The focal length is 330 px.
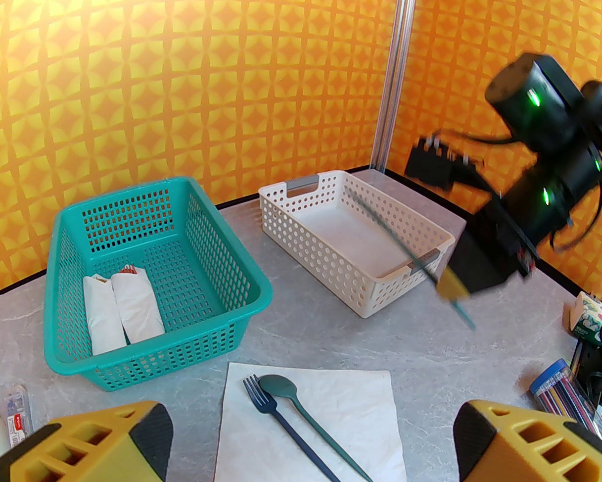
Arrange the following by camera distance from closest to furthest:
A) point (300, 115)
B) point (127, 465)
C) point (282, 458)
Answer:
point (127, 465)
point (282, 458)
point (300, 115)

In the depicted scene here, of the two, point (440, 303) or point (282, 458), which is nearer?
point (282, 458)

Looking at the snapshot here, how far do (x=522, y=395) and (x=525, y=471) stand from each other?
1.444 feet

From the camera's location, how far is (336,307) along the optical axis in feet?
1.566

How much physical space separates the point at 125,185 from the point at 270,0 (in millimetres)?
457

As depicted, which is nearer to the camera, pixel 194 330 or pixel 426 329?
pixel 194 330

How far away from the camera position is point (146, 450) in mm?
70

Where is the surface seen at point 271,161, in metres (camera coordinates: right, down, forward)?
(-0.067, -0.180, 0.739)

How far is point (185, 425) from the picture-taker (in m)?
0.304

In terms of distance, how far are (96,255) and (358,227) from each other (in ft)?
1.655

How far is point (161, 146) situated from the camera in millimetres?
549

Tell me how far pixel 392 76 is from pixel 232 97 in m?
0.479

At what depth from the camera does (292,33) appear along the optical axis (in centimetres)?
59.3

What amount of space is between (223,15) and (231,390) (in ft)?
1.986

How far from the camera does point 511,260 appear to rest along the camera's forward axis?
0.706 feet

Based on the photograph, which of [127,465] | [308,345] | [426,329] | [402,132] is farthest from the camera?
[402,132]

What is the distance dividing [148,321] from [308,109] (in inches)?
22.54

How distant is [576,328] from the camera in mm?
427

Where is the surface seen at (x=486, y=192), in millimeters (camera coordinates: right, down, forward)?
(158, -43, 249)

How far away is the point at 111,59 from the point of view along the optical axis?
403 millimetres

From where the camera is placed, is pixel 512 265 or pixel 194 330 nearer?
pixel 512 265

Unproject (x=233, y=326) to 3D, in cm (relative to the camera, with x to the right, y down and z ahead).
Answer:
(-7.3, 9.3, 34.9)

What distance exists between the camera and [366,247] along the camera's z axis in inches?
23.70
